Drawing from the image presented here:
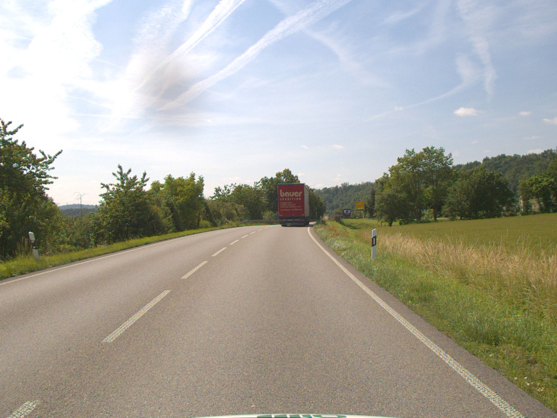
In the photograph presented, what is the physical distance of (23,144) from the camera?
35.1 meters

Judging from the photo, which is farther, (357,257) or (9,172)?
(9,172)

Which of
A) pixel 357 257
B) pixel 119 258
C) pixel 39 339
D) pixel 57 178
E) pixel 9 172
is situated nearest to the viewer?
pixel 39 339

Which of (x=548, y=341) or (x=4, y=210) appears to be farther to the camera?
(x=4, y=210)

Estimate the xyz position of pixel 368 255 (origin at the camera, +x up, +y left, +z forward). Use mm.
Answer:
(-1310, -2648, 16567)

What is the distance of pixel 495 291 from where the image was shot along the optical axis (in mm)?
10592

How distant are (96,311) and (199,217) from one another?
49182 millimetres

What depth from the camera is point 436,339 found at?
6700mm

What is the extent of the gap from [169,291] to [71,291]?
1818mm

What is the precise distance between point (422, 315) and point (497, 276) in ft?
13.7

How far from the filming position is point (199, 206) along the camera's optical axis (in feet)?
187

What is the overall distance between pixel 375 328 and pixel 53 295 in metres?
5.87

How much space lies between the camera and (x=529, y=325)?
688 cm

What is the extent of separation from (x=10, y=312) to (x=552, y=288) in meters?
8.03

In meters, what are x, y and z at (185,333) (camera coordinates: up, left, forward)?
(-1.45, 1.13, 6.86)

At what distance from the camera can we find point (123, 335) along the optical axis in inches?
265

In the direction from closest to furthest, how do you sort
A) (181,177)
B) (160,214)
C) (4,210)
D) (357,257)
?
(357,257), (4,210), (160,214), (181,177)

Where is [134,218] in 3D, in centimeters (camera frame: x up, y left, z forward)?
(-59, 939, 3644)

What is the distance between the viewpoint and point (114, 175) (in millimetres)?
37504

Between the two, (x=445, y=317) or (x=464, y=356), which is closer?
(x=464, y=356)

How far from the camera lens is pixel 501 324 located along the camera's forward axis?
6882 millimetres

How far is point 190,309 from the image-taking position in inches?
333

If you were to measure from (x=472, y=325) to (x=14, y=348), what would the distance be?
535cm
